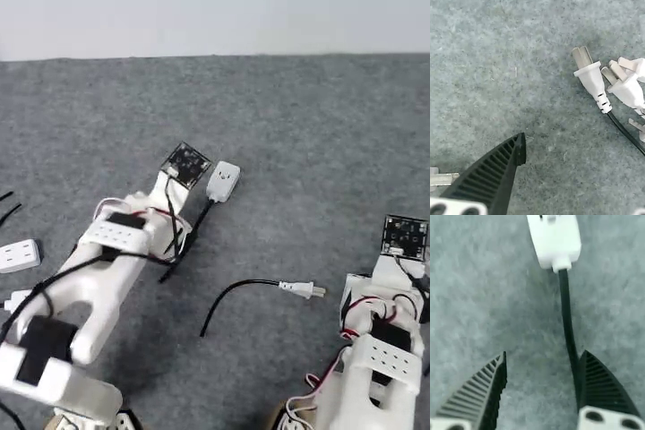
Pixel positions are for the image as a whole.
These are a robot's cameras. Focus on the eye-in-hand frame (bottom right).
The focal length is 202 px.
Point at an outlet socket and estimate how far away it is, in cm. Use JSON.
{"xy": [555, 242], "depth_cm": 12.7}
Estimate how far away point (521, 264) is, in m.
0.157
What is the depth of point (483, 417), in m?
0.078
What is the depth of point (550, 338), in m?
0.144
